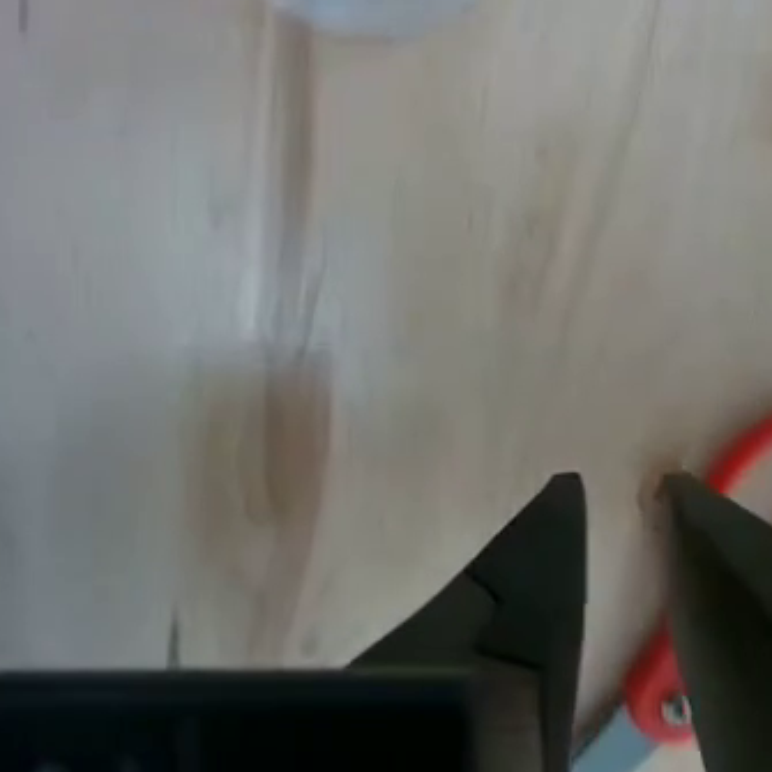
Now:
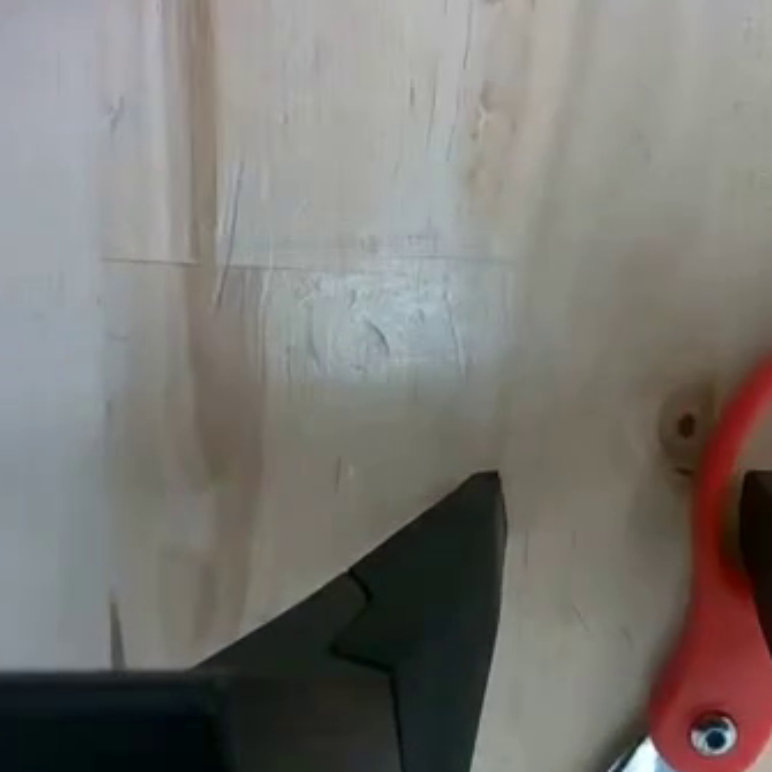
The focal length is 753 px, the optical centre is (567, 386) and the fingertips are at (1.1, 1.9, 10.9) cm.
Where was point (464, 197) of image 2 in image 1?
[506, 300]
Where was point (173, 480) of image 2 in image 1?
[241, 515]
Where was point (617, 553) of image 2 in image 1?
[615, 581]
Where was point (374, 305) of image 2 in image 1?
[423, 381]
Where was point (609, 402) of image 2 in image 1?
[608, 468]
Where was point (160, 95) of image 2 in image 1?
[260, 198]
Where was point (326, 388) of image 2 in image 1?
[380, 445]
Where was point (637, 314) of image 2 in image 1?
[631, 403]
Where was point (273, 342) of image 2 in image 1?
[337, 405]
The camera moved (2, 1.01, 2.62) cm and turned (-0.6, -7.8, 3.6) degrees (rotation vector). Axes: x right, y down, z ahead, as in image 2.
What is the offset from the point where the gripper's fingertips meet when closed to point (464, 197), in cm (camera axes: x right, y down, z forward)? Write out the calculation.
Same point in image 1: (506, 300)
Lens distortion: small
Without the rotation = (506, 300) rotated by (0.6, 7.8, -3.6) degrees = (603, 293)
Disparity in x = 603 - 464 = 139 px
Pixels from centre = 603 - 567 = 36 px
Depth = (focal length × move right - pixels from centre × move ahead) / disparity = (753 × 2 - 36 × 2.62) / 139 = (1506 - 94.32) / 139 = 1411.68 / 139 = 10.2 cm
Right of the camera = (x - centre x) × depth / focal length = (464 - 567) × 10.2 / 753 = -1.4 cm
Down from the camera = (y - centre y) × depth / focal length = (197 - 386) × 10.2 / 753 = -2.6 cm
From the fingertips = (right, down, depth) - fingertips = (-1.4, -2.6, 10.2) - (1.1, 1.9, 10.9) = (-2.5, -4.5, -0.7) cm
Between the fingers? no
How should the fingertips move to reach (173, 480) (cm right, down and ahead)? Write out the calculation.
Same point in image 1: (241, 515)
Lens distortion: small
Without the rotation = (241, 515) rotated by (0.6, 7.8, -3.6) degrees = (365, 517)
Disparity in x = 365 - 173 = 192 px
Pixels from centre = 365 - 567 = -202 px
Depth = (focal length × move right - pixels from centre × move ahead) / disparity = (753 × 2 - (-202) × 2.62) / 192 = (1506 - (-529.24)) / 192 = 2035.24 / 192 = 10.6 cm
Right of the camera = (x - centre x) × depth / focal length = (173 - 567) × 10.6 / 753 = -5.5 cm
Down from the camera = (y - centre y) × depth / focal length = (480 - 386) × 10.6 / 753 = 1.3 cm
From the fingertips = (right, down, depth) - fingertips = (-5.5, 1.3, 10.6) - (1.1, 1.9, 10.9) = (-6.6, -0.6, -0.3) cm
Between the fingers? no
